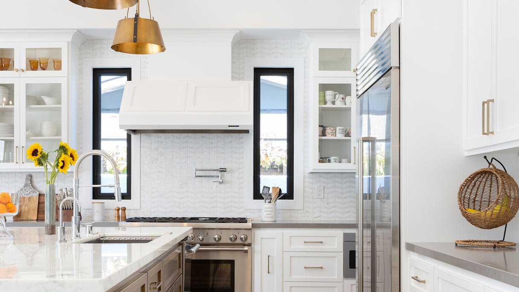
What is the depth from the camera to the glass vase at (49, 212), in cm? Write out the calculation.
Edge pixels: (50, 184), (50, 234)
Actual size parallel to the image plane ≈ 25.2 cm
Apparent size = 234 - 184 = 50 px
Focal length ≈ 470 px
Depth = focal length · actual size / apparent size = 470 · 25.2 / 50 = 236.9 cm
